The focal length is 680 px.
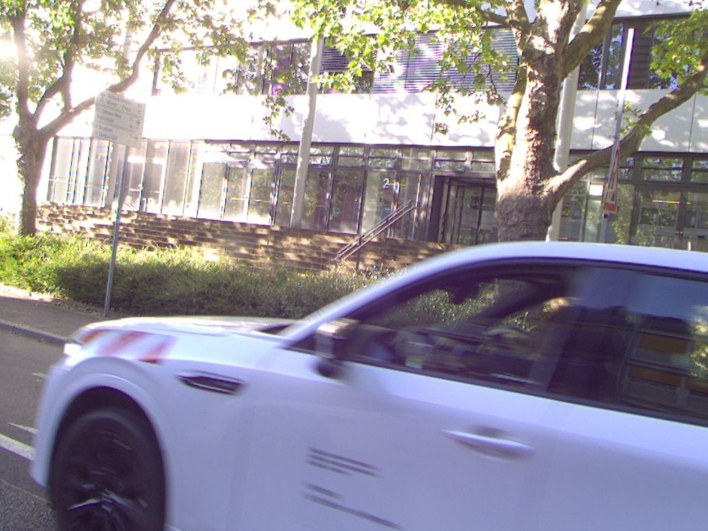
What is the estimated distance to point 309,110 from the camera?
66.6ft

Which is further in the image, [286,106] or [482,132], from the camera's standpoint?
[482,132]

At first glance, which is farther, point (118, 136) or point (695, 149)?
point (695, 149)

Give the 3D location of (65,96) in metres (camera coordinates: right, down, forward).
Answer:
(-6.52, -3.68, 14.94)

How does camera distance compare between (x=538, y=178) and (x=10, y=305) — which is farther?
(x=10, y=305)

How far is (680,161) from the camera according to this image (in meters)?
23.2

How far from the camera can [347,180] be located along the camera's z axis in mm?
37705

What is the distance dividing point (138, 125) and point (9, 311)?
11.7 feet

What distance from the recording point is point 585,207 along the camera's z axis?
21091 mm

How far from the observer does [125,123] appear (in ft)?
35.7

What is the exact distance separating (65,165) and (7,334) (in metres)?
25.8

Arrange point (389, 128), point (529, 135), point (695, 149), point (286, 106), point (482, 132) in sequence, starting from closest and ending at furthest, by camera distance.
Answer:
point (529, 135), point (286, 106), point (695, 149), point (482, 132), point (389, 128)

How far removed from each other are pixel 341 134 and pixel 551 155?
629 inches

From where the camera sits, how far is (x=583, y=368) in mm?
3670

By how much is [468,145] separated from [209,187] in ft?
37.5

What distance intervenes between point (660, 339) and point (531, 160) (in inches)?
279

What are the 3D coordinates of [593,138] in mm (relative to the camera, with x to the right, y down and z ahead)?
(6939, -3570, 20290)

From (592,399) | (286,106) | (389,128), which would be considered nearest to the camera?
(592,399)

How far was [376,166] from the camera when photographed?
24654 millimetres

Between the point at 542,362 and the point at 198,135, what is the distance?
2544 cm

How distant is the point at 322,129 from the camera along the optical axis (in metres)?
24.6

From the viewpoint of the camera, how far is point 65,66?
1519 cm

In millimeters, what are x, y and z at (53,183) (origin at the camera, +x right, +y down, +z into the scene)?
(-14590, -3809, 32084)
